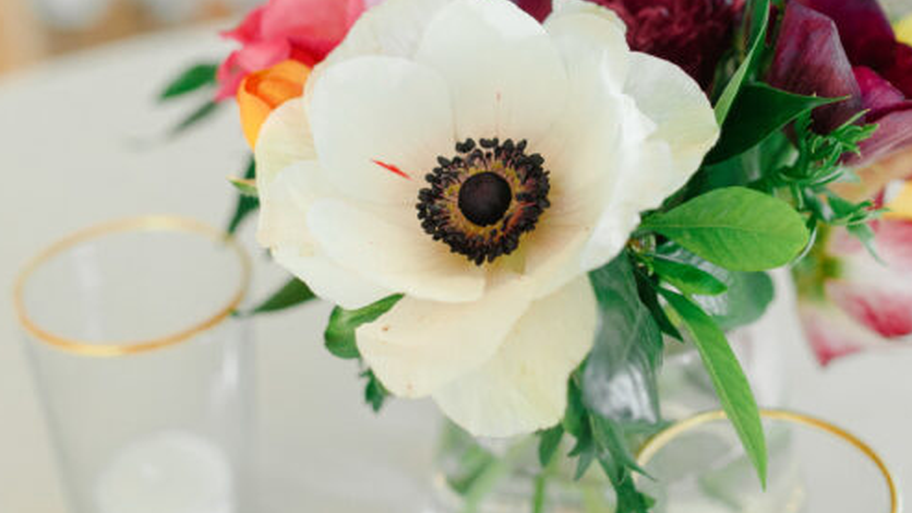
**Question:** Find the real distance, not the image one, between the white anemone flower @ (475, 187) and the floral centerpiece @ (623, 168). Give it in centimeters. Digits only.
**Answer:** 4.3

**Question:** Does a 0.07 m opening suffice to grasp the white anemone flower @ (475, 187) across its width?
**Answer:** no

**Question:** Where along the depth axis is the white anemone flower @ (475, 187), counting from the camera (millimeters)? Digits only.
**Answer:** 560

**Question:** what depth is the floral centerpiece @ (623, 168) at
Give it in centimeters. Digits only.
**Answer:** 53.1

